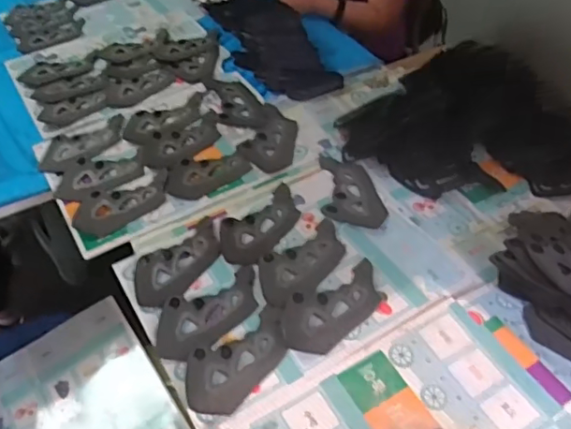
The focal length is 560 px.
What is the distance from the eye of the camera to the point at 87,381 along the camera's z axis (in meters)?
1.31

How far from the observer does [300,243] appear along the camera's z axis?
1.08 metres

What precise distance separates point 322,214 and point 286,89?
1.457ft

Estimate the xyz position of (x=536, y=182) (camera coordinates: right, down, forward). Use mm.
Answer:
(540, -69, 1195)

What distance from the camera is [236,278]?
102.1 centimetres

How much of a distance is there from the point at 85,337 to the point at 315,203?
68.5 centimetres

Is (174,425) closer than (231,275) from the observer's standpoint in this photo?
No

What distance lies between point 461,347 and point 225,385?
0.39 m

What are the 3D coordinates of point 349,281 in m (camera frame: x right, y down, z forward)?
(0.117, 0.122, 1.013)

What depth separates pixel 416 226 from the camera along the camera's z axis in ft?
3.64

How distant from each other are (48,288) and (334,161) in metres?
1.34

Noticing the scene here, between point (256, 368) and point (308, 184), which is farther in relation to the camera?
point (308, 184)

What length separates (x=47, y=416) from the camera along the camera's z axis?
1.26m

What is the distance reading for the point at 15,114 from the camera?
1422mm

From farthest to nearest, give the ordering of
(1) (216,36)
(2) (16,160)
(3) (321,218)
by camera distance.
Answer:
(1) (216,36), (2) (16,160), (3) (321,218)

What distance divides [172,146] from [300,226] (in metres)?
0.39

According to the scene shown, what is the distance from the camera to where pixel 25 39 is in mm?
1685

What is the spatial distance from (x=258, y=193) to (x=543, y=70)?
161.7 centimetres

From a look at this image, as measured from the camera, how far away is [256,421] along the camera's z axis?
832 millimetres

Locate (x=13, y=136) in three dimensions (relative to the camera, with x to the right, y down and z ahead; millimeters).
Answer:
(-662, -190, 1355)

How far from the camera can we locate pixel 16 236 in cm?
206.0

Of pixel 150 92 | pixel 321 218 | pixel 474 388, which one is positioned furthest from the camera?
pixel 150 92
